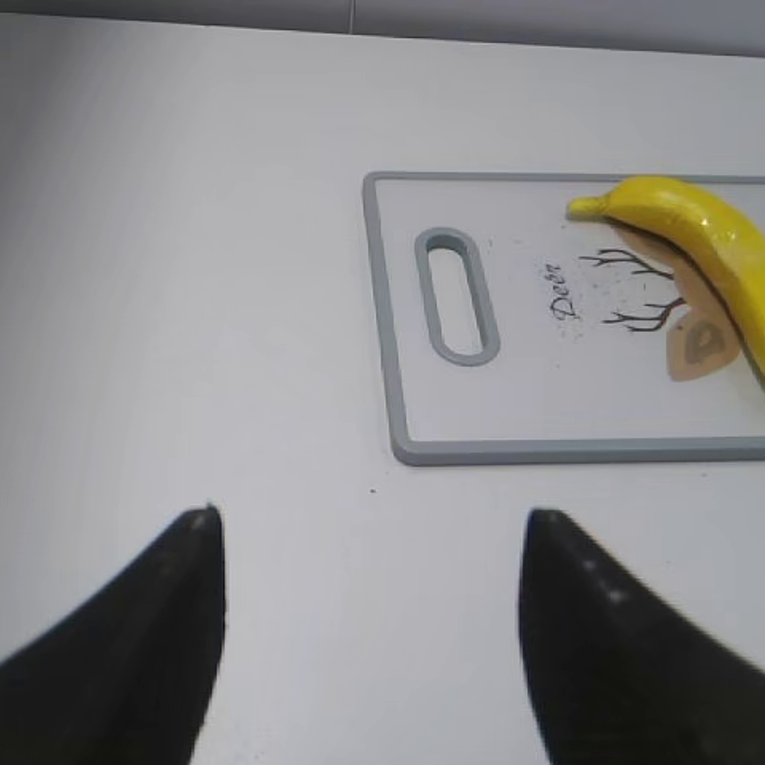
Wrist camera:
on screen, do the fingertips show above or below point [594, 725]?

above

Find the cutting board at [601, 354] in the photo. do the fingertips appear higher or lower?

lower

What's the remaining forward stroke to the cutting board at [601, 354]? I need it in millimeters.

317

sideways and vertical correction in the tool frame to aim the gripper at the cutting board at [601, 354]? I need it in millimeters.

right: 133 and down: 81

